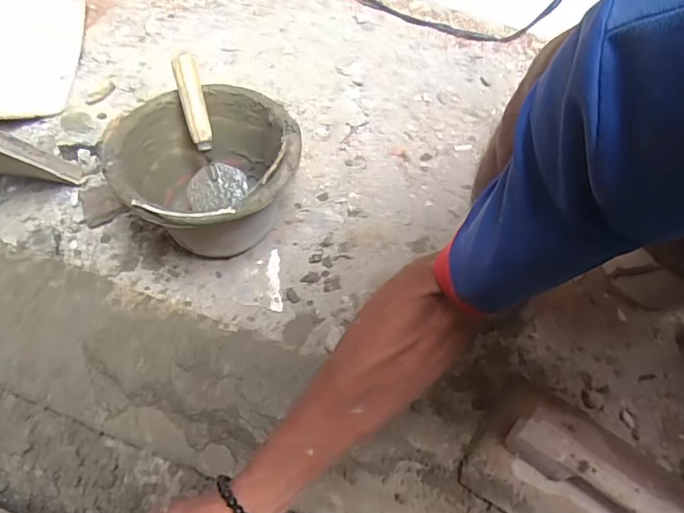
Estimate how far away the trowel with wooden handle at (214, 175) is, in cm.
70.1
